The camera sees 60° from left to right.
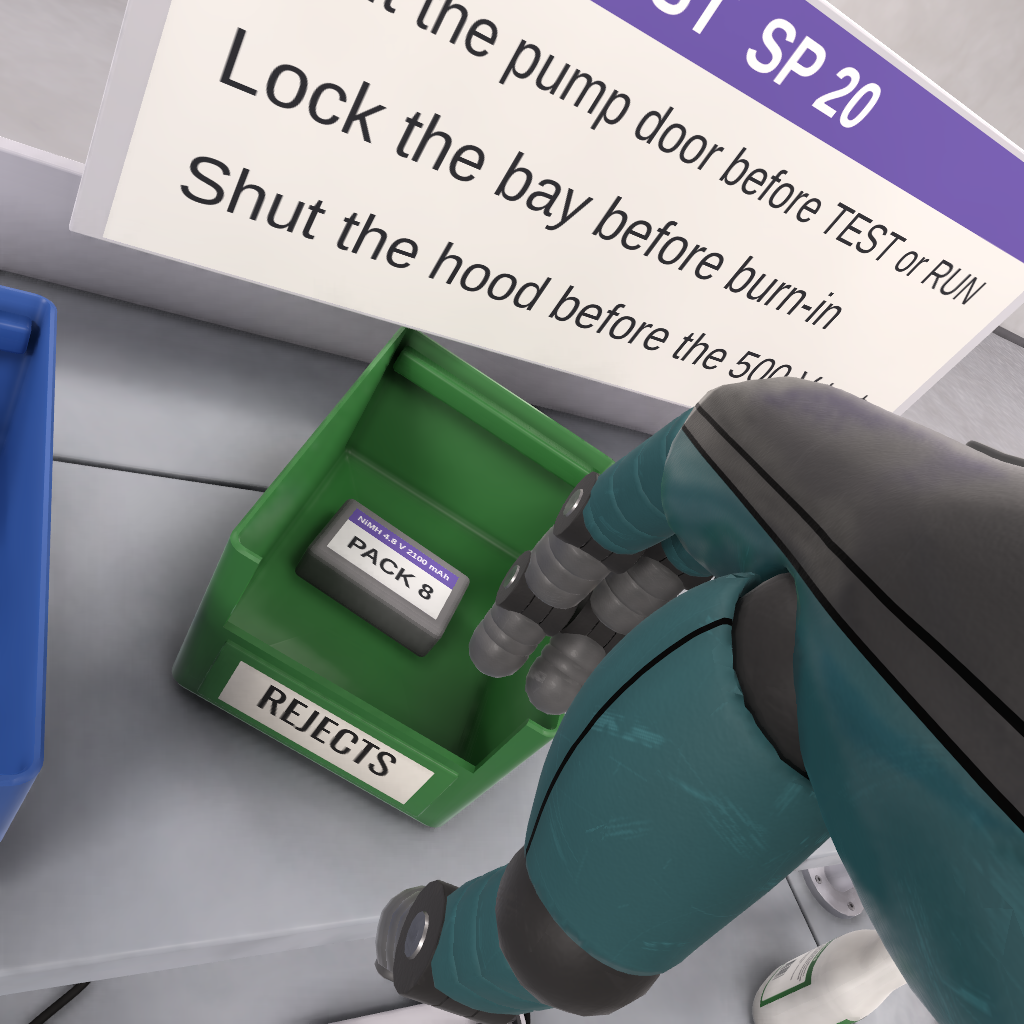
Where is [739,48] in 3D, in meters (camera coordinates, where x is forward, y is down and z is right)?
(0.308, -0.162, 0.080)

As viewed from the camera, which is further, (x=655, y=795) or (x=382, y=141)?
(x=382, y=141)

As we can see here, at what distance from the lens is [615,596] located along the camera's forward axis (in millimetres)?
196

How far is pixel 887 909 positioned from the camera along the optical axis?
6.9cm

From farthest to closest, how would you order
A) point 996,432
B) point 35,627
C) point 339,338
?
point 996,432 > point 339,338 > point 35,627

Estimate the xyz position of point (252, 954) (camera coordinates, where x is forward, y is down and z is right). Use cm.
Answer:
(28.1, 14.2, -8.3)

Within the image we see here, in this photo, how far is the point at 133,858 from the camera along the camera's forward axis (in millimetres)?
266

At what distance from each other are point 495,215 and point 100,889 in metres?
0.260

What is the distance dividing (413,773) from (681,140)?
0.251m

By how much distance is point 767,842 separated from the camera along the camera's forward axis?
0.088 metres

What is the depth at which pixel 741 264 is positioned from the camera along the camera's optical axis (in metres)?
0.388

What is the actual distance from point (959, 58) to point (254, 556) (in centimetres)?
701.1

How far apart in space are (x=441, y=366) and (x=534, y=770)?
183 mm

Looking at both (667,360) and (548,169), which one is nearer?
(548,169)

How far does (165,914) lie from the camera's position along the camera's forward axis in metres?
0.261

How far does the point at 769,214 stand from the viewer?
370mm

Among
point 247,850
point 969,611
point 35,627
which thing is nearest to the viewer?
point 969,611

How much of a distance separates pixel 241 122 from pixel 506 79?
8.7cm

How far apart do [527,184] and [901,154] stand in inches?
6.44

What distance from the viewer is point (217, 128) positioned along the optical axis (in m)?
0.278

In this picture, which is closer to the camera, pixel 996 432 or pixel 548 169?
pixel 548 169

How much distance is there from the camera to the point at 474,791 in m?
0.303

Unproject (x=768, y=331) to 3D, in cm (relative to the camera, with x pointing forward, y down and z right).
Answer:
(42.7, -8.8, 12.5)
